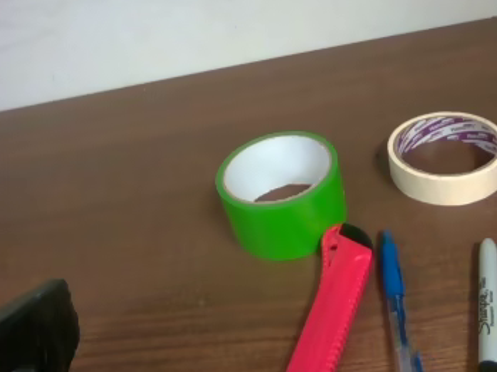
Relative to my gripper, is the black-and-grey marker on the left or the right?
That's right.
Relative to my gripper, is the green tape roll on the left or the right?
That's left.
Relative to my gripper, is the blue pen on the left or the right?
That's right.
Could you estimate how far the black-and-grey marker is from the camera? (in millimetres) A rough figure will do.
Maybe 228 mm.
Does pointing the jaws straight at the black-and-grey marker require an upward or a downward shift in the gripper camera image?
I'd say down.
